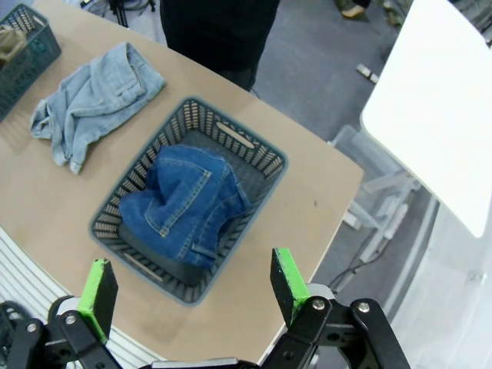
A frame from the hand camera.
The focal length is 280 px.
**Which side of the pale denim near 108,90 is the inner side, facing the darker denim near 194,192, in the image, right or left?
(1) left (2) right**
2

**If the photo were rotated 90 degrees clockwise, which would be further right: the darker denim near 194,192 or the pale denim near 108,90?
(1) the pale denim (2) the darker denim**
1

**Excluding the object nearer the right edge of the view, which one remains, the darker denim near 194,192 or the pale denim near 108,90?
(1) the darker denim (2) the pale denim**
2

